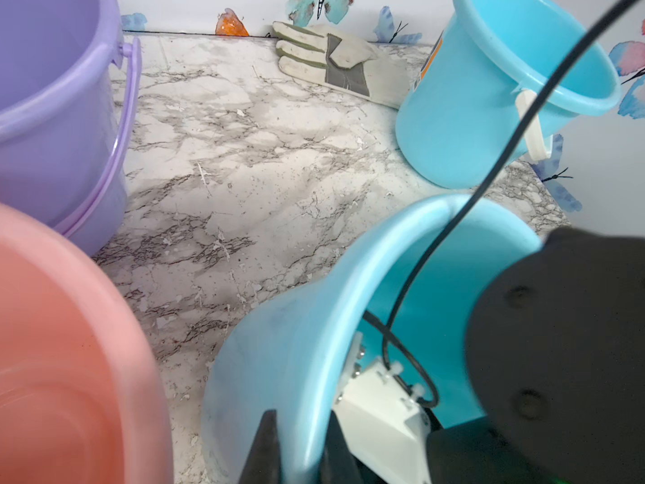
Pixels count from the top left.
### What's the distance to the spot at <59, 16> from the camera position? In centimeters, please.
19.7

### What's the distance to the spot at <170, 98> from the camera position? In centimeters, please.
38.0

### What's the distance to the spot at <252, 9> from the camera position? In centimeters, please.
48.5

